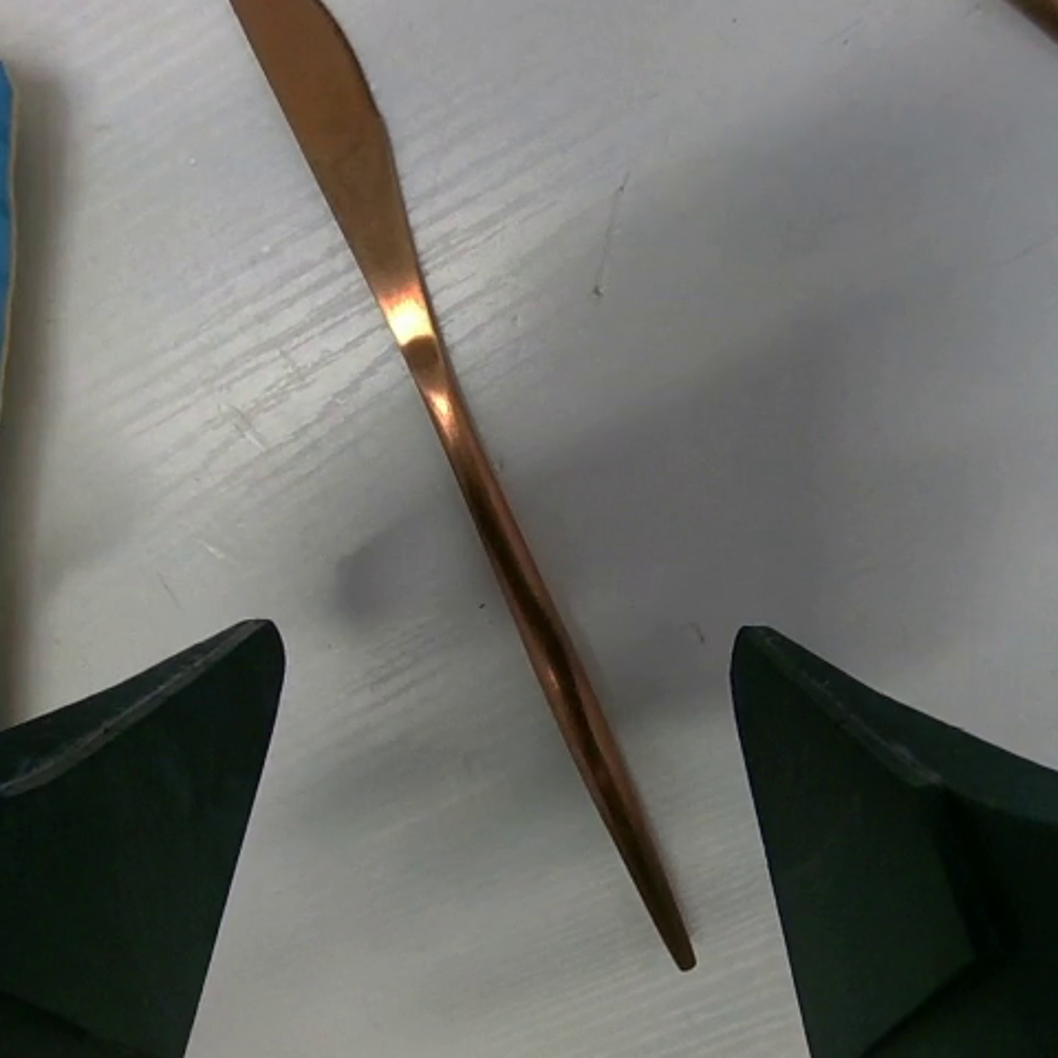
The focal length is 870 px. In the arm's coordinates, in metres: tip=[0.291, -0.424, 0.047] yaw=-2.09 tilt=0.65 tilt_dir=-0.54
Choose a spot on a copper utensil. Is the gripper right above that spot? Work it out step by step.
Copper utensil: at (305, 54)
Spot straight below the gripper: (507, 612)
Gap right in the image ≈ -0.034 m
Gap up in the image ≈ 0.097 m
Image right, in the arm's axes = (cos(yaw), sin(yaw)) = (cos(-2.09), sin(-2.09)) = (-0.496, -0.868)
Image up, in the arm's axes = (-sin(yaw), cos(yaw)) = (0.868, -0.496)
Move = gap right * image right + gap up * image up = -0.034 * (-0.496, -0.868) + 0.097 * (0.868, -0.496) = (0.101, -0.019) m
Goal = tip + move = (0.291, -0.424) + (0.101, -0.019) = (0.392, -0.443) m
Distance to move = sqrt(0.101^2 + (-0.019)^2) = 0.103 m
Lined up (within 0.02 m)? 0.103 >= 0.02, so no
